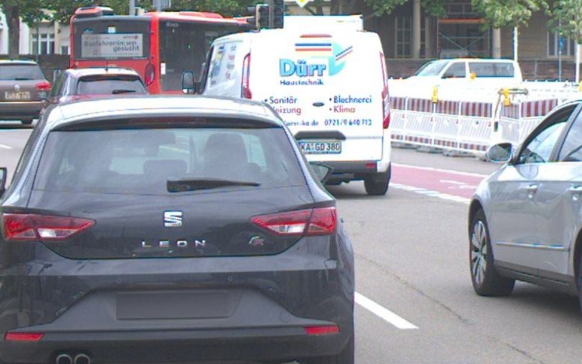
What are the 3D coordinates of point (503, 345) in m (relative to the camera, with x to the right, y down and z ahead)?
(1.26, 0.96, 15.39)

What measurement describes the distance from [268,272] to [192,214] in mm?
410

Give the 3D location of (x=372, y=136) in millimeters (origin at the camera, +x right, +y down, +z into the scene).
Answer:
(930, -513, 29631)

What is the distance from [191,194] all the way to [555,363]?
401 centimetres

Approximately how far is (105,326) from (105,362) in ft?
0.50

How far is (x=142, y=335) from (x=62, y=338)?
1.12ft

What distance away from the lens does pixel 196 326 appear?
36.5ft

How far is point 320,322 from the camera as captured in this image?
1131 cm

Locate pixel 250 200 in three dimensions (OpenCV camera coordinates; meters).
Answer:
(-0.18, 0.08, 11.27)

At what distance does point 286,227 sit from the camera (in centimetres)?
1124

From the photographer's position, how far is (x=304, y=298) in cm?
1120

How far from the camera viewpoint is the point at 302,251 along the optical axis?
1127 centimetres

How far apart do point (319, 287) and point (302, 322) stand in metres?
0.21

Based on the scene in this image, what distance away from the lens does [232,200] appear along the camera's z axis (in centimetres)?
1125

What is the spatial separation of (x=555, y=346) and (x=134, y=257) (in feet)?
16.0

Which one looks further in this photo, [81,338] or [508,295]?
[508,295]

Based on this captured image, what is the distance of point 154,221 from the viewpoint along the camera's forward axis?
11.2m

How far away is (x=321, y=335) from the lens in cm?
1127

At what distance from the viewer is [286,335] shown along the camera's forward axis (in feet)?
36.5
